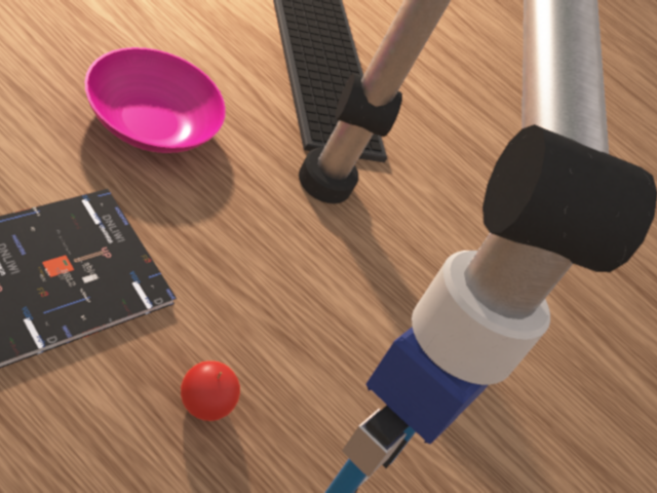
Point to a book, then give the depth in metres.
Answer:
(28, 281), 0.813 metres

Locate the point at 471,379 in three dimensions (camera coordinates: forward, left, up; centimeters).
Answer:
(46.2, -8.3, -7.7)

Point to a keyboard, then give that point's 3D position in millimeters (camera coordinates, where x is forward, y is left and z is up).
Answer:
(319,68), at (1225, 14, 277)

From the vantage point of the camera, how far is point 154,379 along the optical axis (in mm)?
815

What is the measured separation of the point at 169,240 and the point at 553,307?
54.8 centimetres

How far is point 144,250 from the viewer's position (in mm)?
894

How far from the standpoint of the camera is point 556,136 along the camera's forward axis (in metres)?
0.401

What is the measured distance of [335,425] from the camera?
866mm

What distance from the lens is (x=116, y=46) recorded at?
1.103m

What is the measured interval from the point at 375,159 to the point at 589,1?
67.8 cm

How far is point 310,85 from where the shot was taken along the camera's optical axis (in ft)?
3.919

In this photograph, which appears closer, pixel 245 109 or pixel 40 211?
pixel 40 211

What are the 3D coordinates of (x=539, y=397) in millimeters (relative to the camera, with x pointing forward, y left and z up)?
(1007, -267, -192)

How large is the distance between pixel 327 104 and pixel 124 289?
18.54 inches

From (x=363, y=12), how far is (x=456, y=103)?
24.0 cm

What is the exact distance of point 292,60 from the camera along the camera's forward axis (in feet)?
3.989

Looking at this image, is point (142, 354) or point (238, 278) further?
point (238, 278)

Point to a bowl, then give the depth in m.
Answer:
(154,100), 1.061 m

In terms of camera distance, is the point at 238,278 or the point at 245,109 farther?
the point at 245,109

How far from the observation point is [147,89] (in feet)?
3.488
